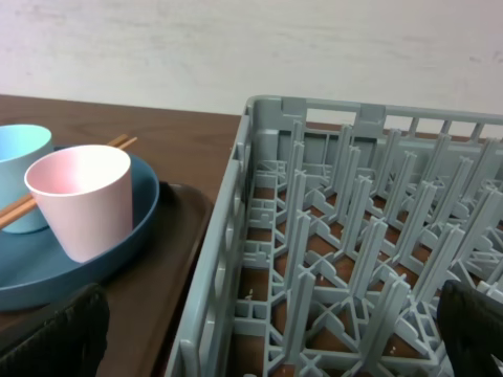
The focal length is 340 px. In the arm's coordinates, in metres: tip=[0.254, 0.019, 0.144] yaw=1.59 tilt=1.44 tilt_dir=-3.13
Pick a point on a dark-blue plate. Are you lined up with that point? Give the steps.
Dark-blue plate: pixel (15, 273)
Where the gripper would land if it went straight down: below the image
Offset right in the image ≈ -0.202 m
Offset up in the image ≈ 0.137 m
Image right, in the arm's axes = (cos(yaw), sin(yaw)) = (cos(1.59), sin(1.59)) = (-0.019, 1.000)
Image up, in the arm's axes = (-sin(yaw), cos(yaw)) = (-1.000, -0.019)
Move = offset right × image right + offset up × image up = -0.202 × (-0.019, 1.000) + 0.137 × (-1.000, -0.019) = (-0.133, -0.205) m
Goal = tip + move = (0.254, 0.019) + (-0.133, -0.205) = (0.121, -0.186) m
Length of the move = √((-0.133)² + (-0.205)²) = 0.244 m
Lined up (within 0.02 m)? 0.244 ≥ 0.02, so no
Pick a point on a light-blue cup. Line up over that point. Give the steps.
Light-blue cup: pixel (8, 141)
Where the gripper would land if it went straight down: below the image
Offset right in the image ≈ -0.240 m
Offset up in the image ≈ 0.229 m
Image right, in the arm's axes = (cos(yaw), sin(yaw)) = (cos(1.59), sin(1.59)) = (-0.019, 1.000)
Image up, in the arm's axes = (-sin(yaw), cos(yaw)) = (-1.000, -0.019)
Move = offset right × image right + offset up × image up = -0.240 × (-0.019, 1.000) + 0.229 × (-1.000, -0.019) = (-0.224, -0.244) m
Goal = tip + move = (0.254, 0.019) + (-0.224, -0.244) = (0.030, -0.225) m
Length of the move = √((-0.224)² + (-0.244)²) = 0.331 m
Lined up before moving (within 0.02 m)? 0.331 ≥ 0.02, so no
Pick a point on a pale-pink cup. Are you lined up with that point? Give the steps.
Pale-pink cup: pixel (78, 179)
Where the gripper would land if it went straight down: below the image
Offset right in the image ≈ -0.162 m
Offset up in the image ≈ 0.194 m
Image right, in the arm's axes = (cos(yaw), sin(yaw)) = (cos(1.59), sin(1.59)) = (-0.019, 1.000)
Image up, in the arm's axes = (-sin(yaw), cos(yaw)) = (-1.000, -0.019)
Move = offset right × image right + offset up × image up = -0.162 × (-0.019, 1.000) + 0.194 × (-1.000, -0.019) = (-0.191, -0.166) m
Goal = tip + move = (0.254, 0.019) + (-0.191, -0.166) = (0.063, -0.147) m
Length of the move = √((-0.191)² + (-0.166)²) = 0.253 m
Lined up (within 0.02 m)? 0.253 ≥ 0.02, so no
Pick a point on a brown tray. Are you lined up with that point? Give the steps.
Brown tray: pixel (146, 287)
Where the gripper would land if it went straight down: below the image
Offset right in the image ≈ -0.092 m
Offset up in the image ≈ 0.132 m
Image right, in the arm's axes = (cos(yaw), sin(yaw)) = (cos(1.59), sin(1.59)) = (-0.019, 1.000)
Image up, in the arm's axes = (-sin(yaw), cos(yaw)) = (-1.000, -0.019)
Move = offset right × image right + offset up × image up = -0.092 × (-0.019, 1.000) + 0.132 × (-1.000, -0.019) = (-0.130, -0.095) m
Goal = tip + move = (0.254, 0.019) + (-0.130, -0.095) = (0.124, -0.076) m
Length of the move = √((-0.130)² + (-0.095)²) = 0.161 m
Lined up (within 0.02 m)? 0.161 ≥ 0.02, so no
